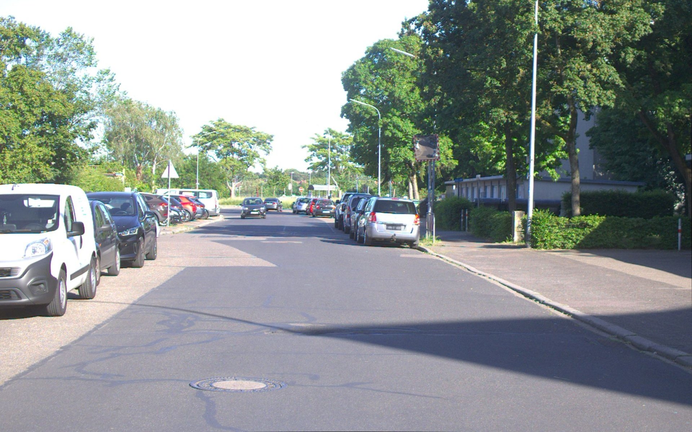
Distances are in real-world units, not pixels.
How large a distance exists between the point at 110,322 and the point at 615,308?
7824mm

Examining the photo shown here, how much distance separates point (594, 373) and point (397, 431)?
372cm

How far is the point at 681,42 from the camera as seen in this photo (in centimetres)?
3740

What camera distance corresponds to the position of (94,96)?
66.4 meters

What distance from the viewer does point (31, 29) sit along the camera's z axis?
194 ft

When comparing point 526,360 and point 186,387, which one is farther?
point 526,360

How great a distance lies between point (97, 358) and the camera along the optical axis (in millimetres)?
11730

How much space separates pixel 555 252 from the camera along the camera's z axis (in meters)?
34.6

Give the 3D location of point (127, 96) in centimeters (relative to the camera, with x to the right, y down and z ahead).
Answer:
(-1135, -600, 6477)

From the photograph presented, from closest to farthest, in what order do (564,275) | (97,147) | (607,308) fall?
1. (607,308)
2. (564,275)
3. (97,147)

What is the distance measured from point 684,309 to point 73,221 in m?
9.06

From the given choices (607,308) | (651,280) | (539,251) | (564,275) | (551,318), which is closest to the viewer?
(551,318)

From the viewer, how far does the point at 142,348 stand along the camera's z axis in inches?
493

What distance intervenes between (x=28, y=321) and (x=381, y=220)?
2402 centimetres

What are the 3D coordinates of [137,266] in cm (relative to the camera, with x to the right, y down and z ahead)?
(-428, 114, 2565)

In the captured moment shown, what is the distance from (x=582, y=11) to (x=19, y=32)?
95.5 feet

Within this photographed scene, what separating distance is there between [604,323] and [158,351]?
655 cm

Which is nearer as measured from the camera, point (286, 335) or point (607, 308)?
point (286, 335)

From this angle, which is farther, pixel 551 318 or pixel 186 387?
pixel 551 318

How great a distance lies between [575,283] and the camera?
78.7ft

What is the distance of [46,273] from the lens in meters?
15.4

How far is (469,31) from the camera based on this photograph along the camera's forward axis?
40.6 metres

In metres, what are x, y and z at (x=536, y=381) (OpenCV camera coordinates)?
(1.66, 1.46, 10.63)
